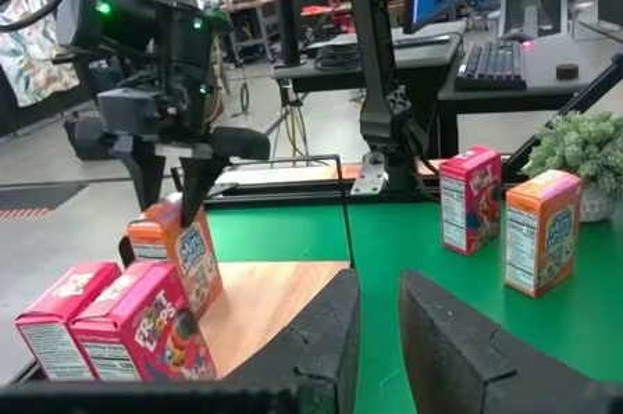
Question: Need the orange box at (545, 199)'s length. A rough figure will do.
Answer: 14 centimeters

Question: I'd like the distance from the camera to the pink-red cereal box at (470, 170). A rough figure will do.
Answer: 54 centimeters

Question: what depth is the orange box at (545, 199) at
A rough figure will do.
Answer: 45 centimeters

